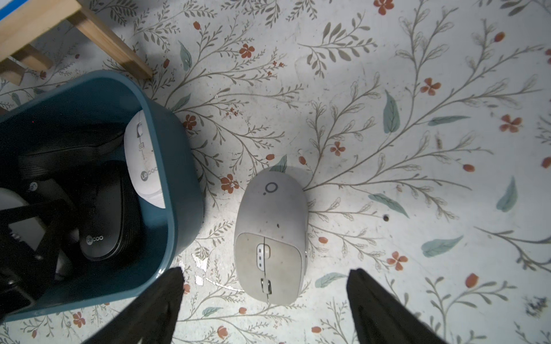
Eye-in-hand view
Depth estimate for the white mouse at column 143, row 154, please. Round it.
About 18 cm

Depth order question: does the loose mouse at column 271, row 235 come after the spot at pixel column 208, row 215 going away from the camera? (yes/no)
No

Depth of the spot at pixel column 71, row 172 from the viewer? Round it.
About 21 cm

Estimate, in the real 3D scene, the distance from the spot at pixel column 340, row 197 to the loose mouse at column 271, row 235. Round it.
About 7 cm

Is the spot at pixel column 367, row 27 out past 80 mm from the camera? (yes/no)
Yes

